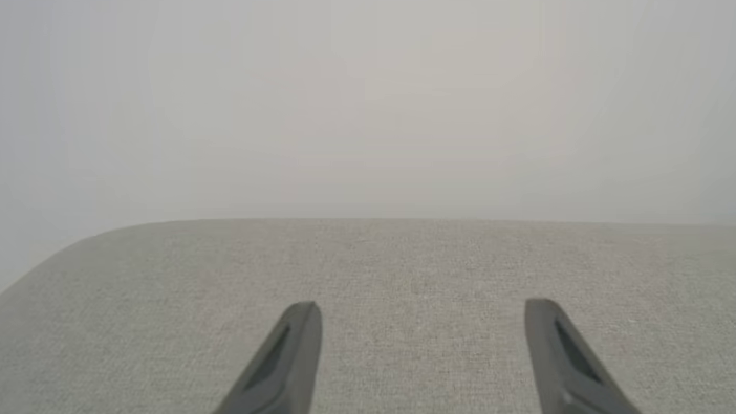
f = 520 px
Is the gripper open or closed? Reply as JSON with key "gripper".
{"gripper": "open"}

If you measured from the camera, would the plain pale wall located at column 284, row 25 or pixel column 600, row 234 be closer?
Pixel column 600, row 234 is closer.

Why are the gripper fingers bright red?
They aren't red; they're grey.

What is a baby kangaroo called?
A joey

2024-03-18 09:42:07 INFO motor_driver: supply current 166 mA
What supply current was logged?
166 mA

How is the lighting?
The lighting is soft and fairly even, with no harsh shadows.

